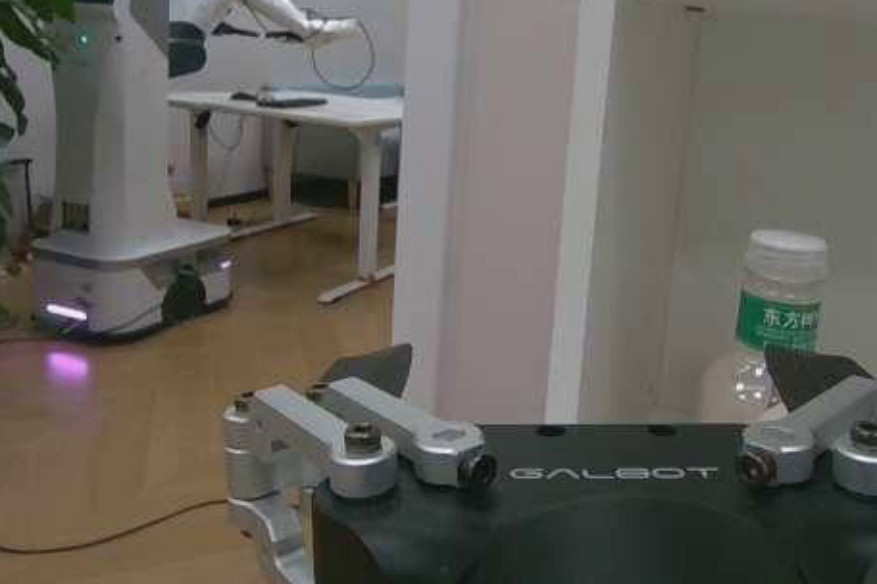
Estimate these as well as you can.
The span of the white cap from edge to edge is 2.4 cm.
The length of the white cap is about 4.1 cm.
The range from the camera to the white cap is 37.5 cm.
